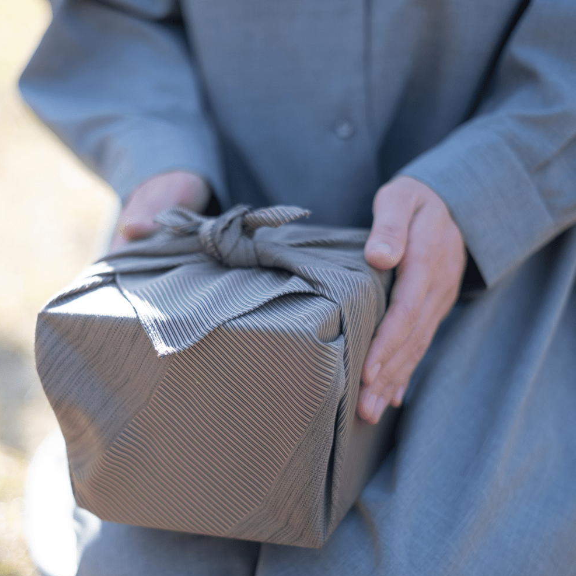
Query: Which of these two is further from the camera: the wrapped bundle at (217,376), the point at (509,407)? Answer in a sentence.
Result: Depth comparison of the wrapped bundle at (217,376) and the point at (509,407): the farther is the point at (509,407).
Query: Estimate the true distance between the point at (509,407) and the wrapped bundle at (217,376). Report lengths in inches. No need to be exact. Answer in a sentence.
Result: Between the point at (509,407) and the wrapped bundle at (217,376), the distance is 9 inches.
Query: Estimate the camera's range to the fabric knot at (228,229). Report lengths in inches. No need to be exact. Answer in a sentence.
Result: The depth of the fabric knot at (228,229) is 25 inches.
